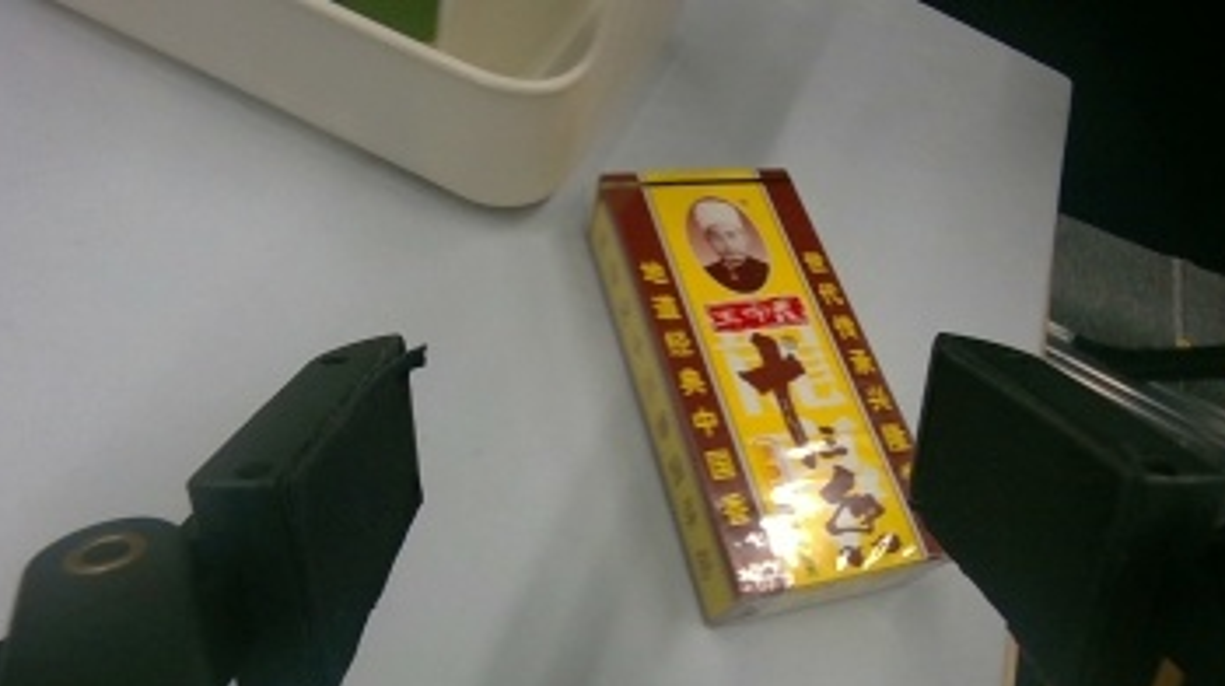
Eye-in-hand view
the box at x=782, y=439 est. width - 0.061 m.
